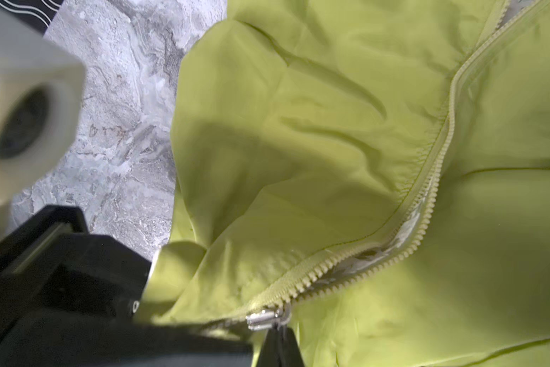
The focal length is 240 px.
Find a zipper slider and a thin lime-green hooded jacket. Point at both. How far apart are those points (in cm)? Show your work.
Zipper slider: at (266, 320), depth ≈ 9.8 cm
Thin lime-green hooded jacket: at (379, 127), depth ≈ 21.2 cm
Offset in the image plane ≈ 14.5 cm
Depth offset = 21.2 − 9.8 = 11.4 cm
Total distance = √(offset in the image plane² + depth offset²) = √(14.5² + 11.4²) = 18.4 cm
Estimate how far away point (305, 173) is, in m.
0.216
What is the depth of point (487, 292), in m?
0.167
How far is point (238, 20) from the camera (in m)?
0.206
